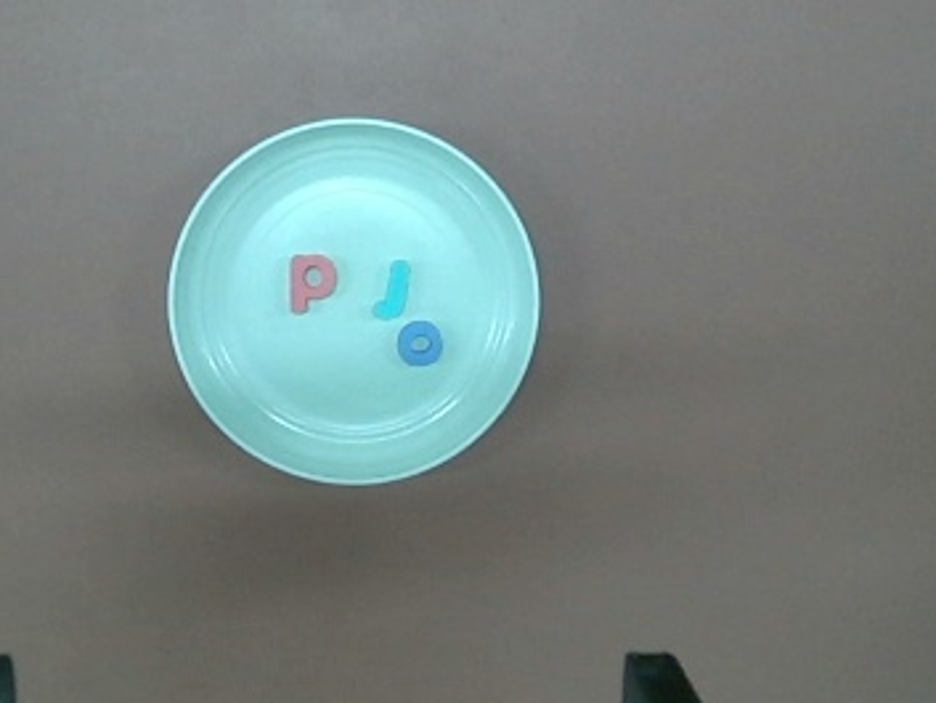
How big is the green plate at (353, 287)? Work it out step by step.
Actual size ≈ 19.7 cm
Edge pixels: (171, 302), (539, 302)
Apparent size = 539 − 171 = 368 px
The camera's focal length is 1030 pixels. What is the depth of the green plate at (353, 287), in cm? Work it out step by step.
Depth = focal length × actual size ÷ apparent size = 1030 × 19.7 ÷ 368 = 55.1 cm
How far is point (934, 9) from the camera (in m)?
0.566
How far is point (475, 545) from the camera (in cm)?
59.2
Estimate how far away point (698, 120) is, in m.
0.569
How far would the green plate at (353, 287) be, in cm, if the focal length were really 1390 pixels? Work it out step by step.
Depth = focal length × actual size ÷ apparent size = 1390 × 19.7 ÷ 368 = 74.4 cm
